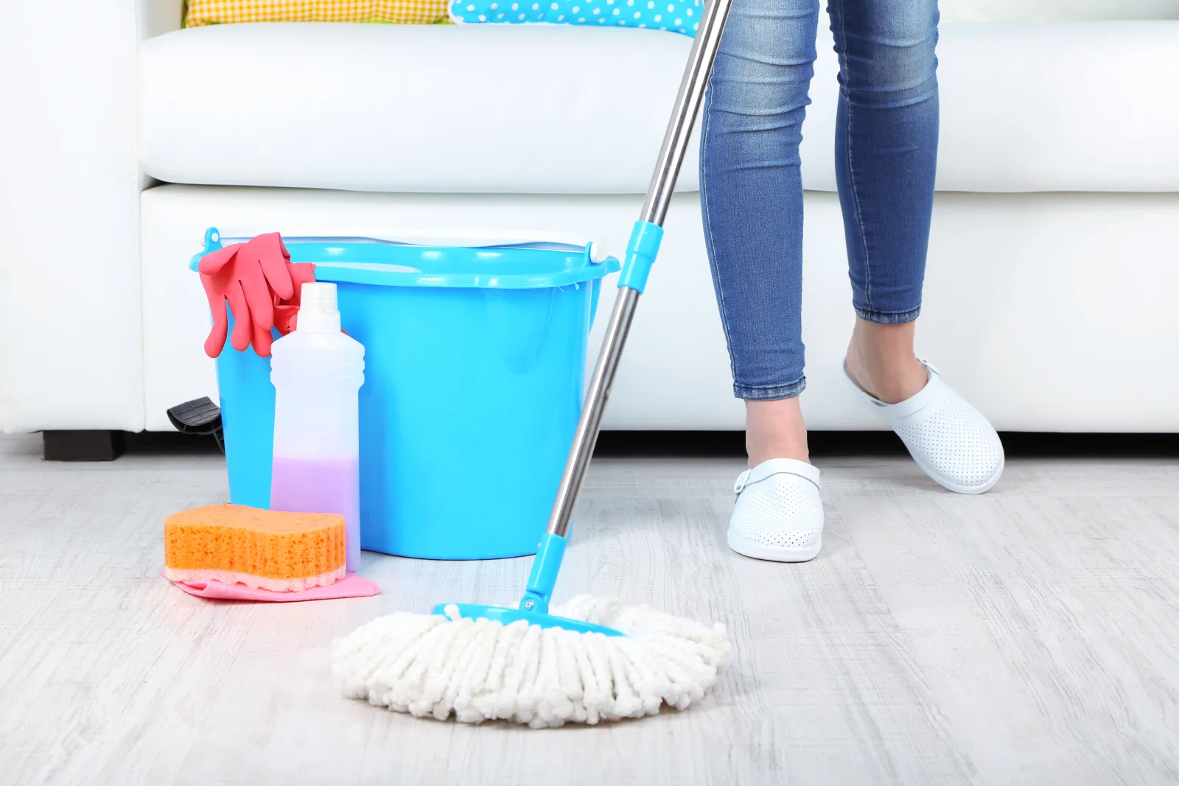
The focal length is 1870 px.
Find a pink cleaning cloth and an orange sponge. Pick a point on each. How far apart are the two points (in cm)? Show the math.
Pink cleaning cloth: pixel (270, 597), depth ≈ 152.8 cm
Orange sponge: pixel (253, 547), depth ≈ 153.7 cm
Difference in the image plane ≈ 4.2 cm
Depth difference = 153.7 - 152.8 = 0.9 cm
Distance = sqrt(difference in the image plane^2 + depth difference^2) = sqrt(4.2^2 + 0.9^2) = 4.3 cm
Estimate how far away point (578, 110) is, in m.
1.885
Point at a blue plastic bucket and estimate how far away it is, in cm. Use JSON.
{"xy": [439, 389], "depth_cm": 161.9}
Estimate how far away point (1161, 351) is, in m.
1.989
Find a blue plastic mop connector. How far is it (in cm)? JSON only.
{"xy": [530, 597], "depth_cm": 136.0}
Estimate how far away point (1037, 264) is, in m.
1.968
